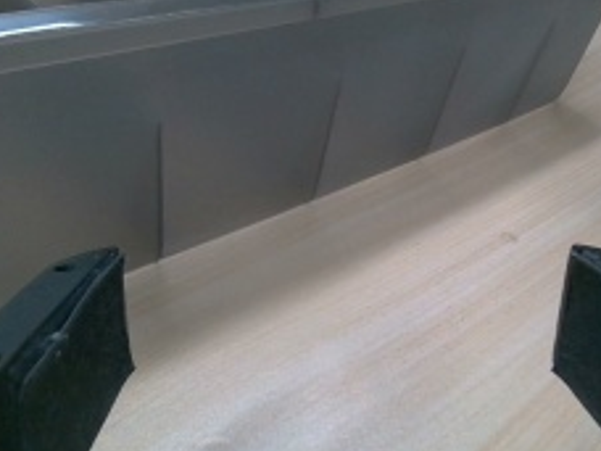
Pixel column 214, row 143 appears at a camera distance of 15.2 cm.
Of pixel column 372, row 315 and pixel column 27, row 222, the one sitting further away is pixel column 372, row 315.
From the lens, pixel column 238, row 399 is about 14.0 cm away.
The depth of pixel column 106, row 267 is 9.0 cm.
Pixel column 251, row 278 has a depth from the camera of 17.1 cm.
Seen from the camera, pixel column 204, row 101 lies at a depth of 14.1 cm.
